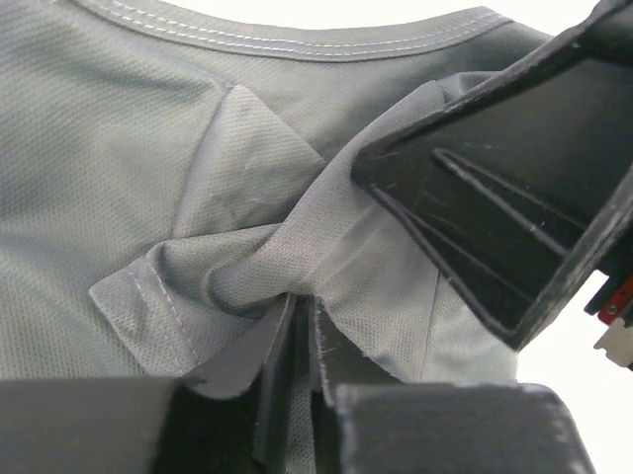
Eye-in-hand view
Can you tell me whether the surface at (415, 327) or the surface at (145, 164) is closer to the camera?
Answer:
The surface at (145, 164), it seems.
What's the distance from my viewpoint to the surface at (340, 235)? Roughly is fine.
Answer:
14 centimetres or so.
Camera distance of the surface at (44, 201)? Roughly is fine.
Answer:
The camera is 12 centimetres from the surface at (44, 201).
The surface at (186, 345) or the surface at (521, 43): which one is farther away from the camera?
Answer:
The surface at (521, 43) is further.
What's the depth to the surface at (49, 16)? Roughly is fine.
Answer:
Estimated at 11 centimetres.
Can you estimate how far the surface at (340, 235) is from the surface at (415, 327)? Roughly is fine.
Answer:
~5 centimetres
